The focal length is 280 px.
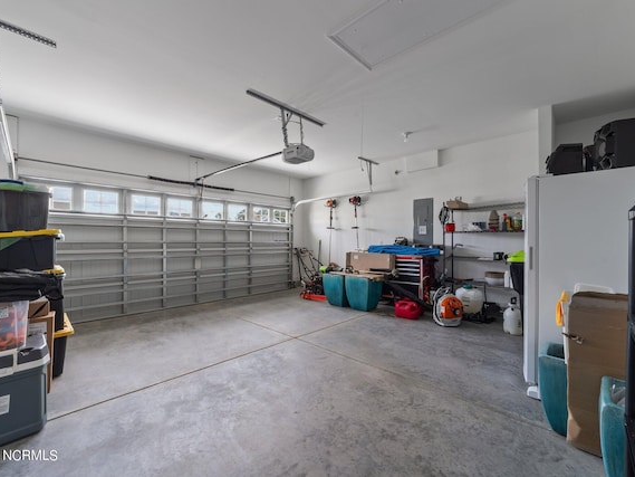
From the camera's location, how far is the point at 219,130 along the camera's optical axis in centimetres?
453

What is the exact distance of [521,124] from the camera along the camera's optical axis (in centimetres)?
434

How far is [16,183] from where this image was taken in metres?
2.00

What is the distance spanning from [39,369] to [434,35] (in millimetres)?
3888

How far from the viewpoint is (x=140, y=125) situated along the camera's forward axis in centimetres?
437

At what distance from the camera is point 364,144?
5.28 meters

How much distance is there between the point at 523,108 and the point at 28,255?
5.59 m

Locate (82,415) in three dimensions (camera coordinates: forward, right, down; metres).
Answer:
(2.12, -1.81, 1.36)

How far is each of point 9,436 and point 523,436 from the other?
3.44 meters

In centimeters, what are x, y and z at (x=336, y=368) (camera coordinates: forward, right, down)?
(291, 20, 135)

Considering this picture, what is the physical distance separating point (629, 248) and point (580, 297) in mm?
853

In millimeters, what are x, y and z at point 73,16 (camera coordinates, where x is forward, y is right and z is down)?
(2185, -1942, -1766)

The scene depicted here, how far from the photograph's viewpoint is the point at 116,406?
88.4 inches

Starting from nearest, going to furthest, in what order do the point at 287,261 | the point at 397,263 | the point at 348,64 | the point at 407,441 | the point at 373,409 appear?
the point at 407,441 < the point at 373,409 < the point at 348,64 < the point at 397,263 < the point at 287,261

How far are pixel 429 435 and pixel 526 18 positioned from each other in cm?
321

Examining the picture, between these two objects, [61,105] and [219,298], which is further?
[219,298]

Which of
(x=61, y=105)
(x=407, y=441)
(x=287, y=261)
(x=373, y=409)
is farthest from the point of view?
(x=287, y=261)

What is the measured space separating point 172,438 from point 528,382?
2.96m

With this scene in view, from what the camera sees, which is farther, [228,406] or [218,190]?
[218,190]

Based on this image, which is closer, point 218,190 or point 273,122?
point 273,122

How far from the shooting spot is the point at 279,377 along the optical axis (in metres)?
2.73

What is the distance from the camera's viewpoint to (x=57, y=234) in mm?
2197

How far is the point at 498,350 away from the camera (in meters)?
3.38
